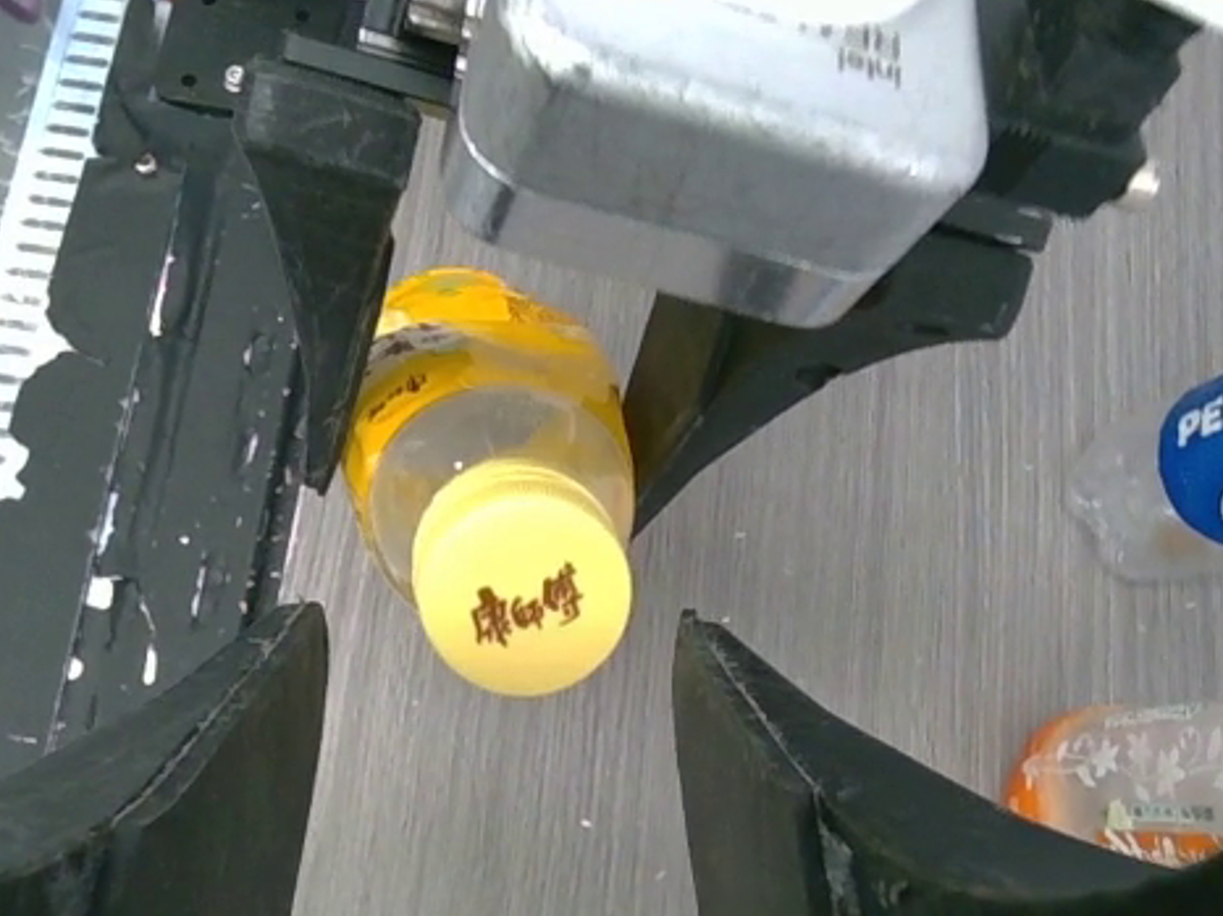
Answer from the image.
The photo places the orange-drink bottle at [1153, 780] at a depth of 0.352 metres.
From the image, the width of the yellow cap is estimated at 0.029 metres.
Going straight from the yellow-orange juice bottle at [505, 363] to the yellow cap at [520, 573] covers 0.070 metres.
